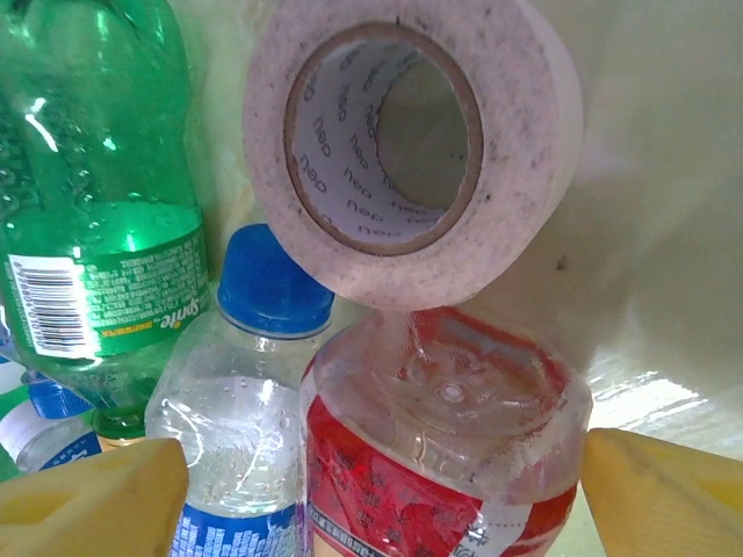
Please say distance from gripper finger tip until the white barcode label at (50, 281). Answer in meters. 0.100 m
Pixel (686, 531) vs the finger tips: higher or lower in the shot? Lower
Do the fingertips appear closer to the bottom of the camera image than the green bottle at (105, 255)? Yes
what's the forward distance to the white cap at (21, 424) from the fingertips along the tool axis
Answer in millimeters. 100 mm
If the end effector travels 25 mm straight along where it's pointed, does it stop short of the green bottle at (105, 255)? Yes
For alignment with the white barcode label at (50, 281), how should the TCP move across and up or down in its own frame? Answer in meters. Left by 0.089 m / up by 0.021 m
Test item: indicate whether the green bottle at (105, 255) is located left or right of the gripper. Left
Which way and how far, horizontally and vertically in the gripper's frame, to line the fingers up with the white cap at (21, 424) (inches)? Left by 6.9 in / down by 3.3 in
